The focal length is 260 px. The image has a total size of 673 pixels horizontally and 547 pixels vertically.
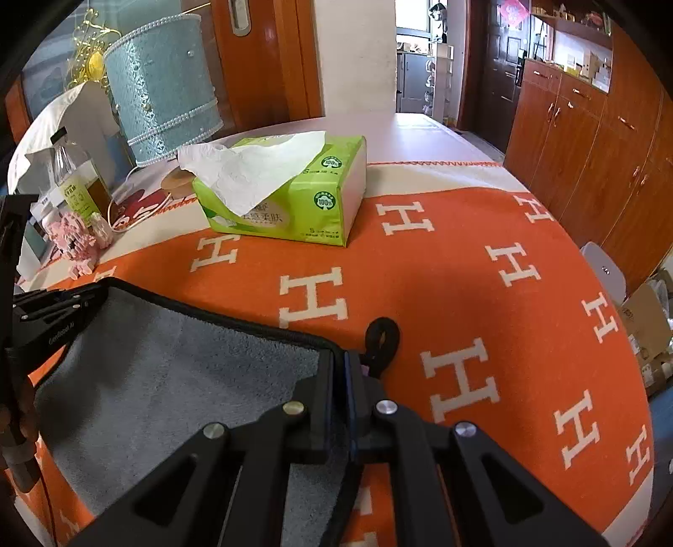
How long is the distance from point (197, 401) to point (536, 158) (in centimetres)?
200.4

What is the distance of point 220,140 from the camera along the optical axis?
40.5cm

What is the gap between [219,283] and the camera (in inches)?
7.57

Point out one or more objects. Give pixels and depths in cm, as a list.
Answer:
- green tissue pack (290, 193): 16.5 cm

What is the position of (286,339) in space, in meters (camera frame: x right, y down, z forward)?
(-0.030, 0.030, 0.148)

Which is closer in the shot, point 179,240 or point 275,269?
point 275,269

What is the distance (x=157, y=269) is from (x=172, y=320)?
8.6 cm

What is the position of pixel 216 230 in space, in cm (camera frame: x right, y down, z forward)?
(-11.7, -5.6, 22.6)

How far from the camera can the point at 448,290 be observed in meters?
0.174

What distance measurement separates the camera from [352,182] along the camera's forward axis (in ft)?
0.612

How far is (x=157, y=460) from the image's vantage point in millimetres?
100

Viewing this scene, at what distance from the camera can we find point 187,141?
0.758 feet

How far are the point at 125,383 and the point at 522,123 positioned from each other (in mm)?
2158

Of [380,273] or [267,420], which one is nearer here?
[267,420]

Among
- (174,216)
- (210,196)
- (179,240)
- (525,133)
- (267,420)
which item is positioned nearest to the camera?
(267,420)

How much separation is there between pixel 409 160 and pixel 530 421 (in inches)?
12.29

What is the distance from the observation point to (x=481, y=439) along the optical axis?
5.7 cm

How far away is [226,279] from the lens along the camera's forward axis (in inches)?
7.65
